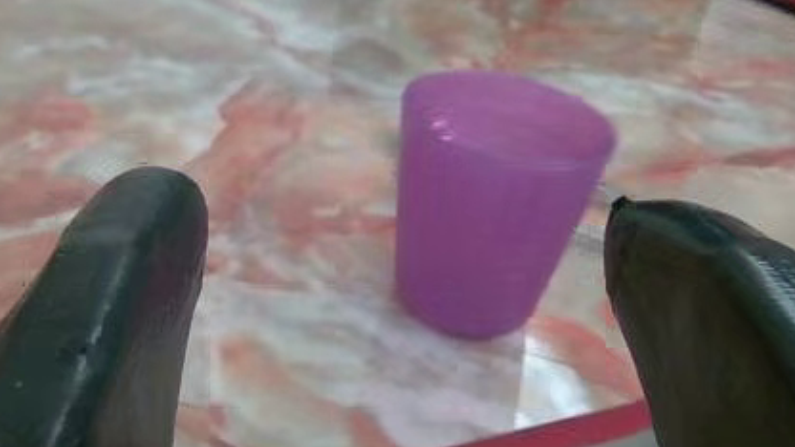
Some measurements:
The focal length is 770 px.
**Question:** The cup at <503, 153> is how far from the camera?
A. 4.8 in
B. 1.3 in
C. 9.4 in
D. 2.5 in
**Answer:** C

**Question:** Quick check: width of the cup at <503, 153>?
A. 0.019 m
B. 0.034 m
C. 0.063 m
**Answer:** C

